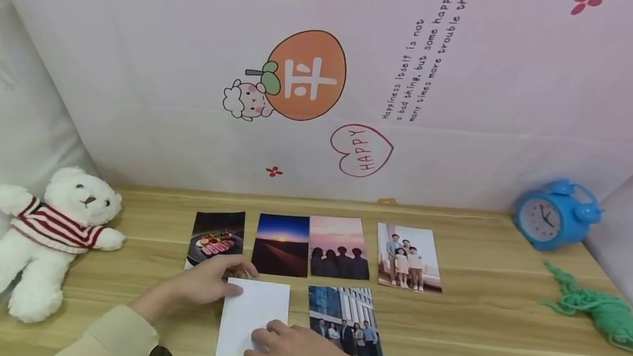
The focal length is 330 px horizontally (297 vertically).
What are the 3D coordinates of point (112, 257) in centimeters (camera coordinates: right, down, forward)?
(-37.3, 16.3, 55.5)

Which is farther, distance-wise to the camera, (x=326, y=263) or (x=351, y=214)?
(x=351, y=214)

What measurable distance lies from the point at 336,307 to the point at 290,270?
0.098m

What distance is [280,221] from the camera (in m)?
0.670

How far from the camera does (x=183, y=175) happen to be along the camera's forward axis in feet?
2.205

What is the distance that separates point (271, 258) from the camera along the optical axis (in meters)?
0.594

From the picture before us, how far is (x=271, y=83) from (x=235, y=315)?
40.0 centimetres

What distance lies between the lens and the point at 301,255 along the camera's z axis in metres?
0.608

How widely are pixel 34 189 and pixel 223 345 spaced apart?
17.46 inches

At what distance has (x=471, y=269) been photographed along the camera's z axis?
2.072ft

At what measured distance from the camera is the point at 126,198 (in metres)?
0.667

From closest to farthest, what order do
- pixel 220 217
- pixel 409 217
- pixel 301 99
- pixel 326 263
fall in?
pixel 301 99
pixel 326 263
pixel 220 217
pixel 409 217

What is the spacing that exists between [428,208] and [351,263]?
0.248 metres

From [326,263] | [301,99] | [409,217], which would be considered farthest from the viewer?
[409,217]

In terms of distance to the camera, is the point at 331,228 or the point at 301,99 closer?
the point at 301,99

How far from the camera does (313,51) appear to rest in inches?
19.28

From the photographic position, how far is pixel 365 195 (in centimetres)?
72.8

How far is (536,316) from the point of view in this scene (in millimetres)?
573

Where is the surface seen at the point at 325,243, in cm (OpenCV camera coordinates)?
(1.5, 13.7, 63.7)

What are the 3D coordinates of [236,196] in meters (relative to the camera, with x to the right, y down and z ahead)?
(-0.174, 0.045, 0.708)

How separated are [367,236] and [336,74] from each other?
0.342m

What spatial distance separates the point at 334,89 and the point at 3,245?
1.914 feet
